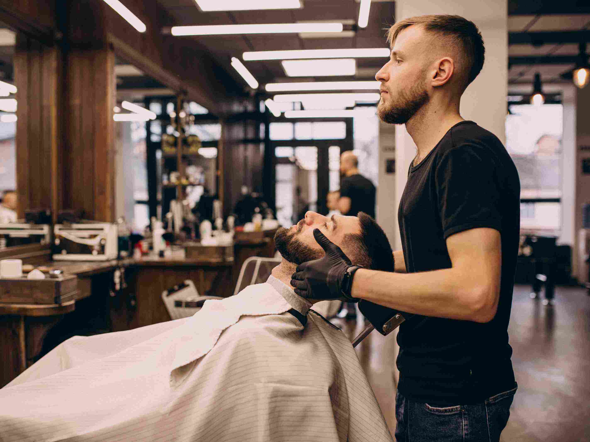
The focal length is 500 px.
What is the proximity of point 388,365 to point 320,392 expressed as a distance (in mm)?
2818

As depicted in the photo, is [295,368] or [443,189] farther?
[295,368]

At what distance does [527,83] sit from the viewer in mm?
8563

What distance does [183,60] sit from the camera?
6.01 meters

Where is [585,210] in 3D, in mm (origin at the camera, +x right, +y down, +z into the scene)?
(4894, -172, 8472)

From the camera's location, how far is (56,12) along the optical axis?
12.7 feet

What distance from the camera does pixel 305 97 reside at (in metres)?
6.69

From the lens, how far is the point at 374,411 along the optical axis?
1.29 meters

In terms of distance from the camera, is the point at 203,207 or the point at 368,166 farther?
the point at 368,166

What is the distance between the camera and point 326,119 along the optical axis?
31.0 ft

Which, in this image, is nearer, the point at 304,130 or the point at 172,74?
the point at 172,74

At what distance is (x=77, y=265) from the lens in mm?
3312

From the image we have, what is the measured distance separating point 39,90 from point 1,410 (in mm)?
3221

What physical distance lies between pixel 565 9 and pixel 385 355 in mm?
4234

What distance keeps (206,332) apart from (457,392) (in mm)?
646

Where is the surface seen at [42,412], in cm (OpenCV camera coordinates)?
(-59, 45, 115)

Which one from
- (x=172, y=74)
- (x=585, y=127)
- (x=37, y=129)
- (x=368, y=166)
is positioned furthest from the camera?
(x=368, y=166)

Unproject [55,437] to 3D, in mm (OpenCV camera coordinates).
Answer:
(-544, 494, 1119)

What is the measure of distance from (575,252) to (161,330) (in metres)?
8.70

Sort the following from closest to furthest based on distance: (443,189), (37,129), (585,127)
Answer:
(443,189), (37,129), (585,127)

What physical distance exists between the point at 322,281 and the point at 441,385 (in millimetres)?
331

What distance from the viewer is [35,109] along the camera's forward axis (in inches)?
147

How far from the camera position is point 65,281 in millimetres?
2418
